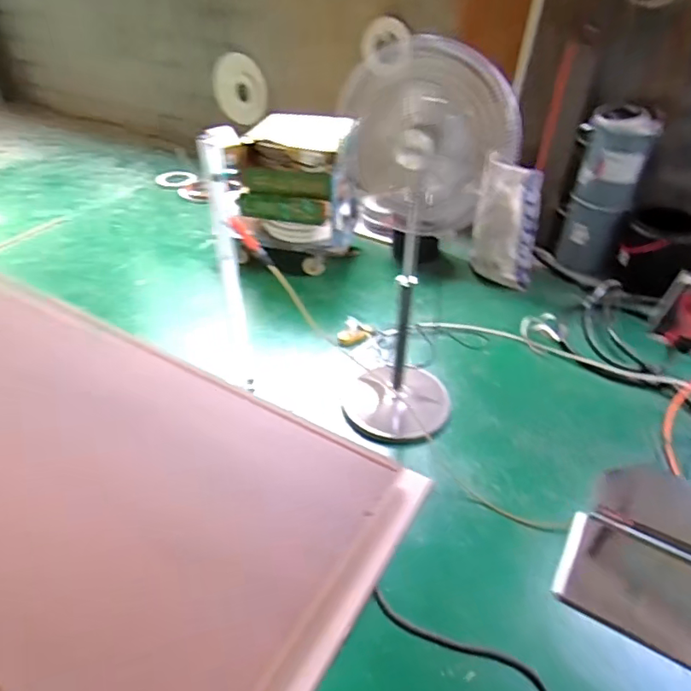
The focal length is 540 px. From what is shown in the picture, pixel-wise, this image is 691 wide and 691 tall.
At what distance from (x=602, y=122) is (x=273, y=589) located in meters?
2.332

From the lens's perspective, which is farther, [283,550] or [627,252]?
[627,252]

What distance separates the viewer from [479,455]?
2.005m

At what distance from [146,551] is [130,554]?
2.4cm

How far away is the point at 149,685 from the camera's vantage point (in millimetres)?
792

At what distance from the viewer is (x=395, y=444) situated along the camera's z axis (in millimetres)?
1959

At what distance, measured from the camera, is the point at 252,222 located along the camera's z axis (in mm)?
2652

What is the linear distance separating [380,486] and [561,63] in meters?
2.338

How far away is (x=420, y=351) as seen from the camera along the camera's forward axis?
7.424ft

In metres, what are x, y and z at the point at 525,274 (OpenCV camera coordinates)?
(0.904, -0.357, 2.700)

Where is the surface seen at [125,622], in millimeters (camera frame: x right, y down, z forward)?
(-332, 419, 815)

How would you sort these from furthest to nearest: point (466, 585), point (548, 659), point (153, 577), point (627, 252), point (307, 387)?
point (627, 252) > point (307, 387) > point (466, 585) > point (548, 659) > point (153, 577)

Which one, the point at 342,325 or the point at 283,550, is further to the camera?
the point at 342,325

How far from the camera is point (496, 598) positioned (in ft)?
5.359

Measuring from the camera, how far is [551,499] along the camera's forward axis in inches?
67.17

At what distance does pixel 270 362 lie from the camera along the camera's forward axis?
2.077 meters

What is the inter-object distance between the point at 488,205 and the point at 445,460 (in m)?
1.274

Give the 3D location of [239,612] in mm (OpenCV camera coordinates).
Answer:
(-166, 417, 844)

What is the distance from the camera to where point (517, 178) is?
2468 mm

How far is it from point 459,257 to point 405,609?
163.8 cm

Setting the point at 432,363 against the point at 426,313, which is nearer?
the point at 432,363

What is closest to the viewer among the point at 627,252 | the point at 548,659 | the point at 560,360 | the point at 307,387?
the point at 548,659

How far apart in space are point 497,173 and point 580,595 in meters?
1.792
